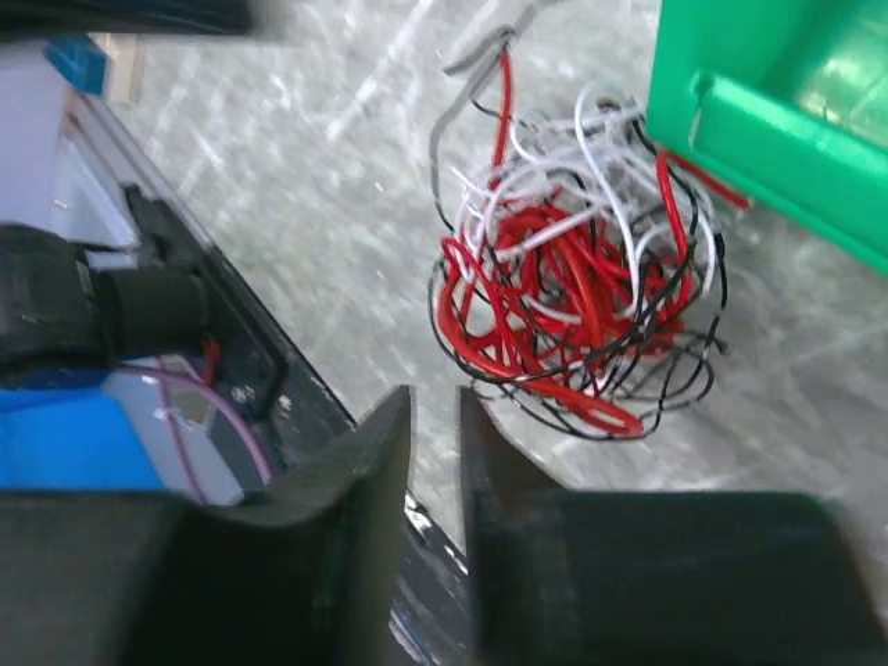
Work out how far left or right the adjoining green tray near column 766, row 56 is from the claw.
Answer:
right by 9.6 centimetres
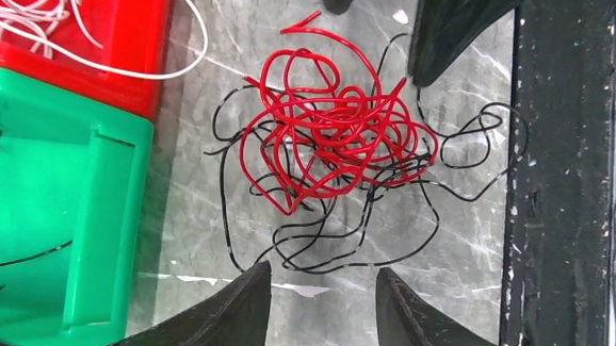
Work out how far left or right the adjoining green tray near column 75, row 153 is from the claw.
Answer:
left by 14.9 centimetres
